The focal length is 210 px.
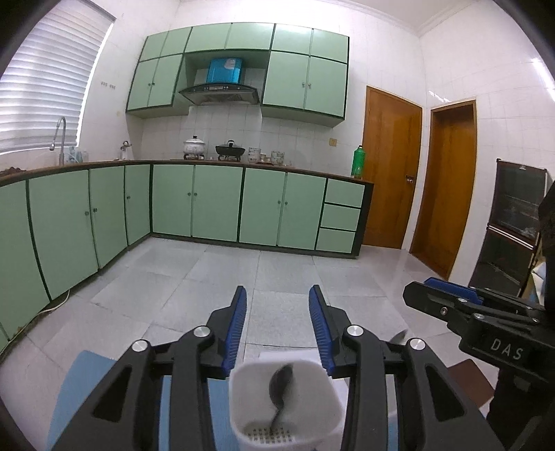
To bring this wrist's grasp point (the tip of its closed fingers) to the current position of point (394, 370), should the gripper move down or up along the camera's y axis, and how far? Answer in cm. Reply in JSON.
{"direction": "down", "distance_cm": 2.0}

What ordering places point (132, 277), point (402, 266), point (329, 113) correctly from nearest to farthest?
point (132, 277) < point (329, 113) < point (402, 266)

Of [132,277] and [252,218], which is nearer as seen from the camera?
[132,277]

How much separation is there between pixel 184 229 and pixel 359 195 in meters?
1.67

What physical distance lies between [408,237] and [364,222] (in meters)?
1.12

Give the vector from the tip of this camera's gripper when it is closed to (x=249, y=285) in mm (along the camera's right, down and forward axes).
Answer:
(-182, 295, 1257)

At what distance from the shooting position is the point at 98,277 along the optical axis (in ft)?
3.54

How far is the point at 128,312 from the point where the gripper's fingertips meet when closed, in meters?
1.17

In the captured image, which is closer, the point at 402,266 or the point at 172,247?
the point at 172,247

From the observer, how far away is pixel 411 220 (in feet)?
7.97

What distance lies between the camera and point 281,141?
2170 mm

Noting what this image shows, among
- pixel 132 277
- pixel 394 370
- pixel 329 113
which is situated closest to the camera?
pixel 394 370

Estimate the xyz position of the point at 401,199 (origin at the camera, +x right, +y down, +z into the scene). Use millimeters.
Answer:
(1596, -469, 2379)

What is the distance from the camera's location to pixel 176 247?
1788 mm

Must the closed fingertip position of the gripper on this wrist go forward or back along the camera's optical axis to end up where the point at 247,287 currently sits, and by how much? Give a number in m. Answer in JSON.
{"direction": "forward", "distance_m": 1.235}

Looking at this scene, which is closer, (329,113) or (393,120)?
(329,113)

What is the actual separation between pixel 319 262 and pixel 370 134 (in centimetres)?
162.2

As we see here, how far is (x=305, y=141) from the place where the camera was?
7.132ft

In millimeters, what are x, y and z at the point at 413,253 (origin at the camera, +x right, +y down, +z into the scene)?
(1825, 226, 2428)

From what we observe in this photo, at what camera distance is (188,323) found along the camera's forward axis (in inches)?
37.37

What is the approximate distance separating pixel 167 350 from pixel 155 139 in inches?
109.16

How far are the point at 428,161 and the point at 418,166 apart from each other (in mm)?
178

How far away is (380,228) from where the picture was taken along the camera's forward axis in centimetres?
249.9

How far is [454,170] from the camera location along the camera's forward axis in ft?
5.72

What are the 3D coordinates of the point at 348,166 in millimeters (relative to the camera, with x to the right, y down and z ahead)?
(820, -801, 2258)

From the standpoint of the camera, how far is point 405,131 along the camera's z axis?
2095 millimetres

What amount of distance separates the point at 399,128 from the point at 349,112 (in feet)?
2.29
